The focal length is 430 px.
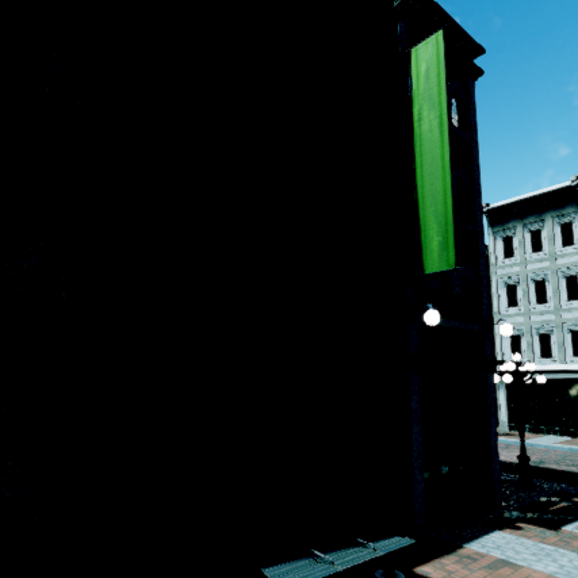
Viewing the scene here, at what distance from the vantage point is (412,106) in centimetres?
998

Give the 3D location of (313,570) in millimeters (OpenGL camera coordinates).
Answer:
(316, -3552, -5376)

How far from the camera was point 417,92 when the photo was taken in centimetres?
926

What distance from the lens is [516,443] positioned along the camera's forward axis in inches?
803

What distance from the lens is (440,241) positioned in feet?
27.2

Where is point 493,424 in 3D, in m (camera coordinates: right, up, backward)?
(4.81, -3.17, -9.96)

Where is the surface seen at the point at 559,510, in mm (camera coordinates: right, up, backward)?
(6250, -5111, -9704)

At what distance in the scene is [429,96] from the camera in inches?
354

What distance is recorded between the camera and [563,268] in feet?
76.9

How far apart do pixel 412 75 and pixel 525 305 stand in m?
19.5

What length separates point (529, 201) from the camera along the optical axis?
81.6 feet

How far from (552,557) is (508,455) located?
11577mm

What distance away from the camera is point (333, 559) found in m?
5.73

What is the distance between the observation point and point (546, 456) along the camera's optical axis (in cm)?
1722
